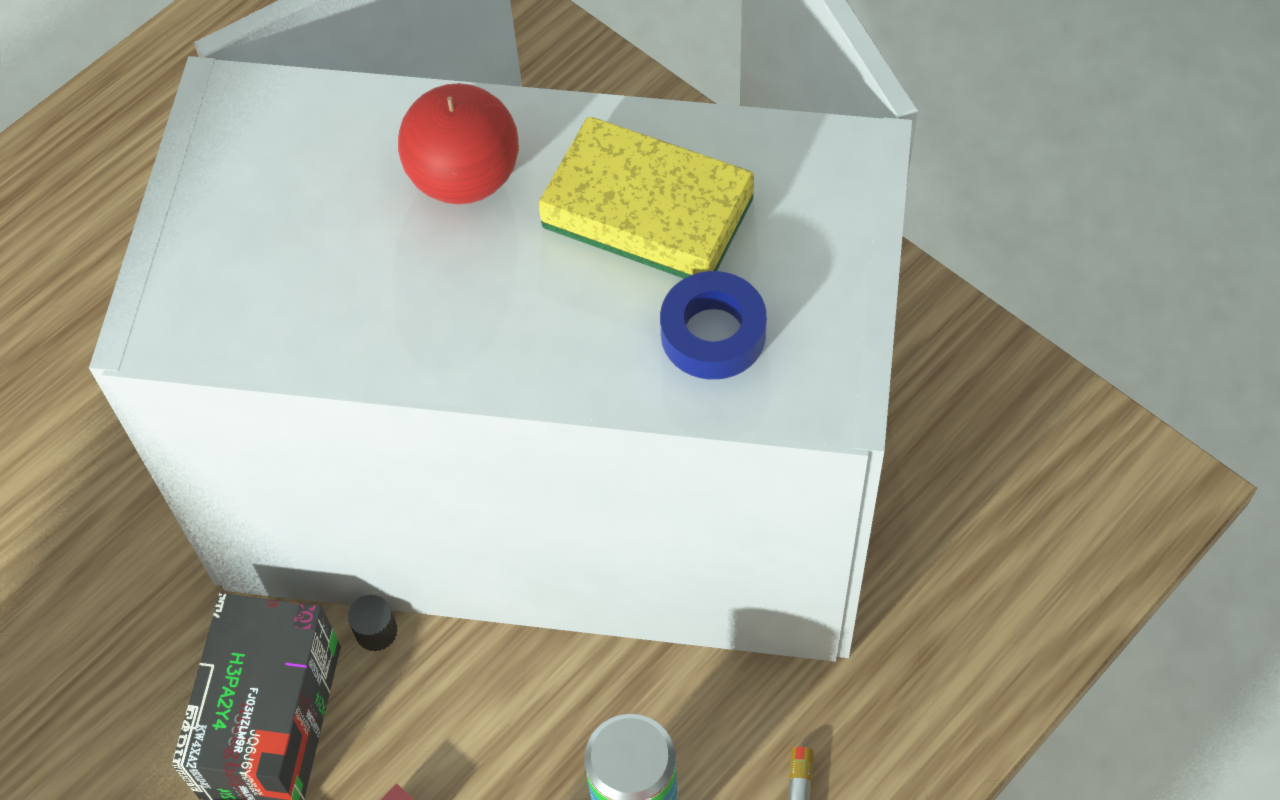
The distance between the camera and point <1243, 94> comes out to 88.6 inches.
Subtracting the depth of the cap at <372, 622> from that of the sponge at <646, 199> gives -7.9 inches.
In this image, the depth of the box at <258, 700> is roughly 46.7 inches.
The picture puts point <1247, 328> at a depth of 82.5 inches.
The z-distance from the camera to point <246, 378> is 40.8 inches.
